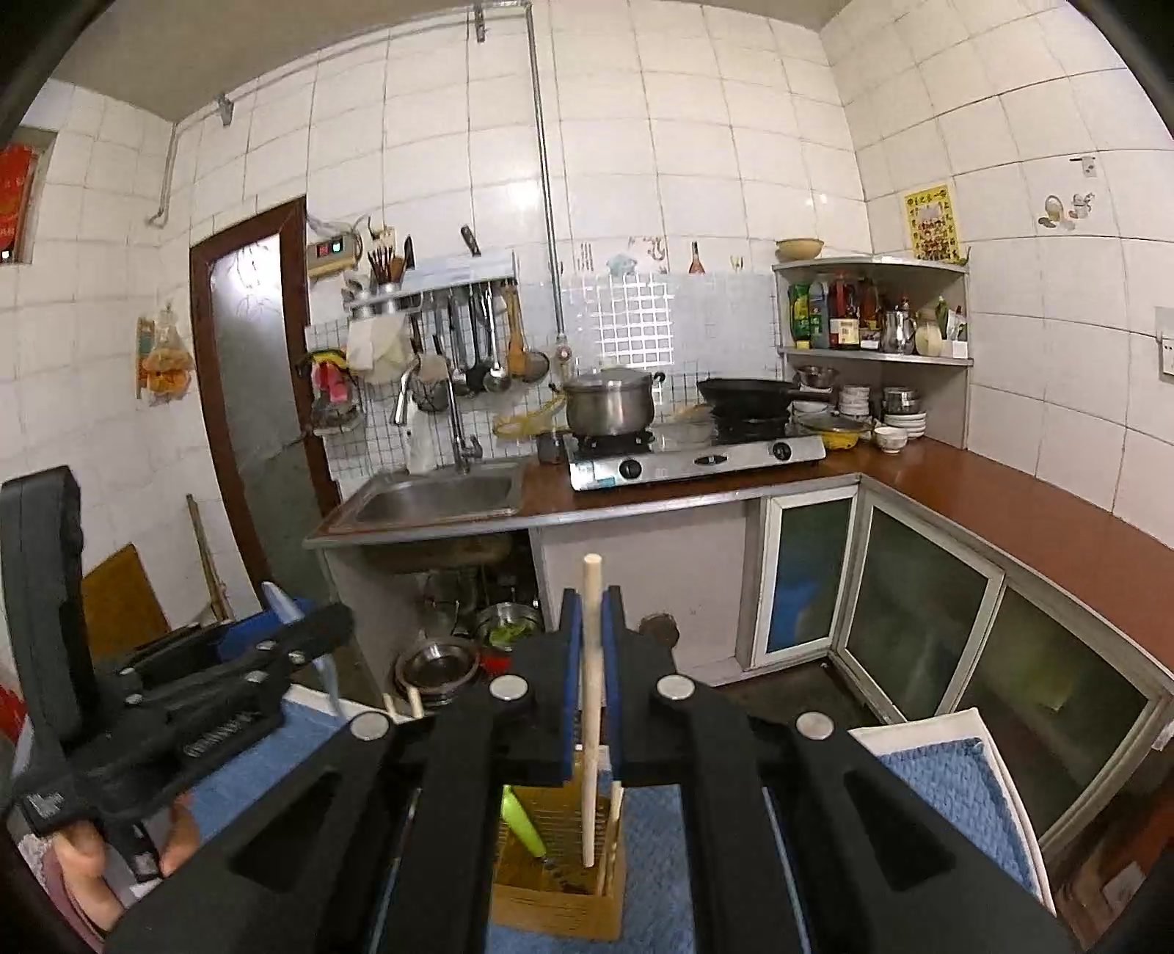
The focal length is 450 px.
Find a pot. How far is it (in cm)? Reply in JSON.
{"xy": [609, 402], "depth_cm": 117.3}
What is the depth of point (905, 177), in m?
1.113
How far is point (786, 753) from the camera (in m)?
0.067
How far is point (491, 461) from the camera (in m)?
1.533
